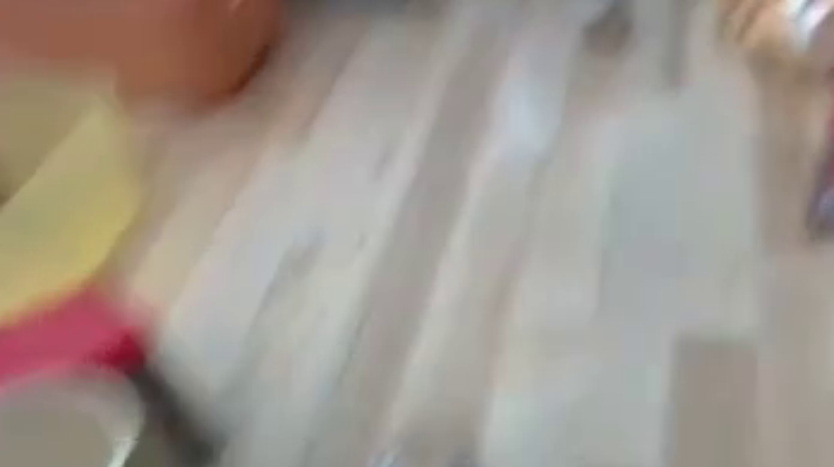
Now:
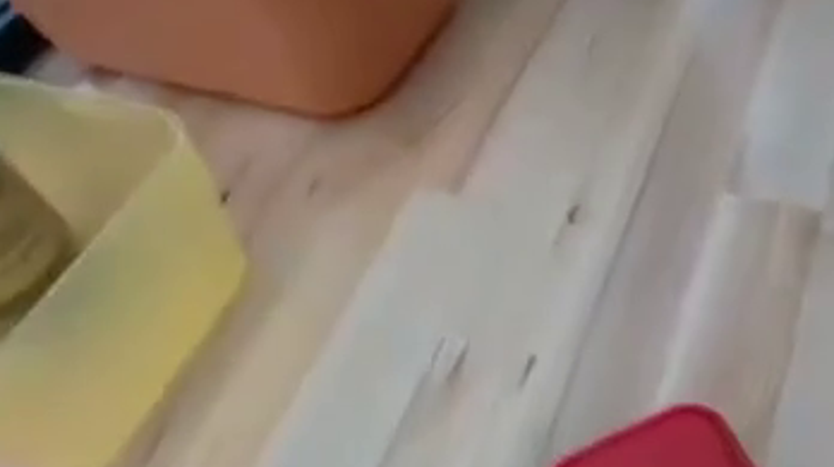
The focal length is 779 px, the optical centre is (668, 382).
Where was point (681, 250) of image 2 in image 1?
[458, 179]
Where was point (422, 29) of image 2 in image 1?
[259, 50]
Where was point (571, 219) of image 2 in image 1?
[381, 165]
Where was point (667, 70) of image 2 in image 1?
[441, 77]
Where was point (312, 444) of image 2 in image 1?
[211, 299]
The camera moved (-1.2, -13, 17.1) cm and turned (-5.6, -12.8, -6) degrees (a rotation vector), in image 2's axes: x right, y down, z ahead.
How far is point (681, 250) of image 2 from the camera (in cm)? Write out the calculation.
In image 1: (458, 179)
Lens distortion: small
Corrected for the turn = (458, 179) rotated by (5.6, 12.8, 6) degrees = (659, 91)
Shift in y = 91 − 250 = -159 px
Pixels from centre = 91 − 382 = -291 px
Depth = (focal length × move down − pixels from centre × move ahead) ÷ shift = (779 × (-13) − (-291) × 17.1) ÷ (-159) = (-10127 − (-4976.1)) ÷ (-159) = -5150.9 ÷ (-159) = 32.4 cm
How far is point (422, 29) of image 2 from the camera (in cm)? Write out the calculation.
In image 1: (259, 50)
Lens distortion: small
Corrected for the turn = (259, 50) rotated by (5.6, 12.8, 6) degrees = (485, -44)
Shift in y = -44 − 29 = -73 px
Pixels from centre = -44 − 382 = -426 px
Depth = (focal length × move down − pixels from centre × move ahead) ÷ shift = (779 × (-13) − (-426) × 17.1) ÷ (-73) = (-10127 − (-7284.6)) ÷ (-73) = -2842.4 ÷ (-73) = 38.9 cm
